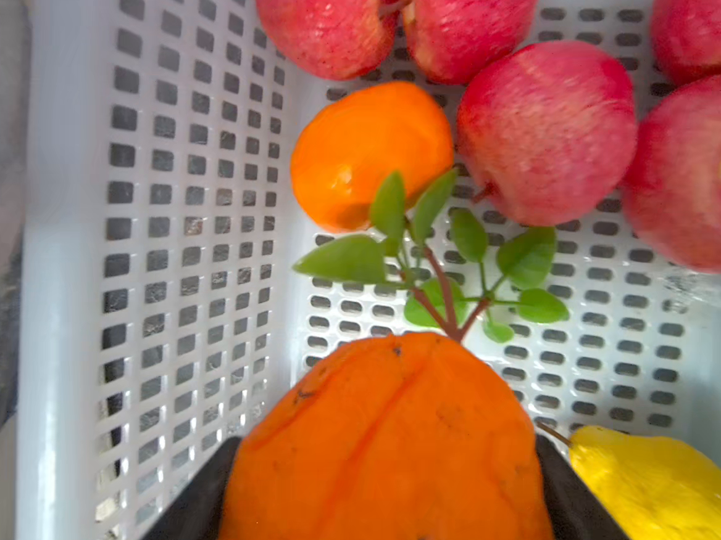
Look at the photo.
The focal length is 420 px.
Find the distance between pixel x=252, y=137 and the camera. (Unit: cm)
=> 17.3
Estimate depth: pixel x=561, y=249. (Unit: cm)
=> 18.4
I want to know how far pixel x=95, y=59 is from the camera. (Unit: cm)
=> 11.5
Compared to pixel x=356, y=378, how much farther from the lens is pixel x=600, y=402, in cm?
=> 10.0
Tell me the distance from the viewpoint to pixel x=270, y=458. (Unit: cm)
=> 7.9
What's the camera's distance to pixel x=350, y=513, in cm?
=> 7.1
